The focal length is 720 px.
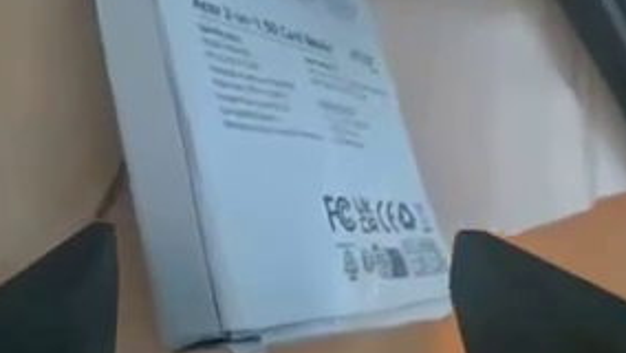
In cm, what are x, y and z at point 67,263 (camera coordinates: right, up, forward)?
(-3.0, -1.1, 8.3)

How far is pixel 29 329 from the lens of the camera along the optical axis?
0.07m

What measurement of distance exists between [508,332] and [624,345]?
0.043 ft

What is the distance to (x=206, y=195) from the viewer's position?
10.9cm

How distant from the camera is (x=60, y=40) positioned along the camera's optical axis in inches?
4.47

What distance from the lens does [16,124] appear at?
0.10 meters

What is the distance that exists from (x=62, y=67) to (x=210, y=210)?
35 millimetres

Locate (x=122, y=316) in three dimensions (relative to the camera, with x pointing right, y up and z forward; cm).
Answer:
(-3.1, -2.3, 11.4)

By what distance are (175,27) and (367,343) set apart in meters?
0.09

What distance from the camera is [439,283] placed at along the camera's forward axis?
0.10 metres

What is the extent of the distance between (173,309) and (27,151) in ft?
0.11

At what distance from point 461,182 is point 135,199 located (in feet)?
0.49

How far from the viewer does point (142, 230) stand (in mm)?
110

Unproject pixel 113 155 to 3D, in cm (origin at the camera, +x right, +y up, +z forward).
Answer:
(-3.4, 0.4, 11.9)

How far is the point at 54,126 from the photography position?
0.359 feet

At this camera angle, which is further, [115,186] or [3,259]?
[115,186]

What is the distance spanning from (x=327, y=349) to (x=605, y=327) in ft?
0.29

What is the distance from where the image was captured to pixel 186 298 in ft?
0.35

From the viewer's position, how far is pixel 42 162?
107mm
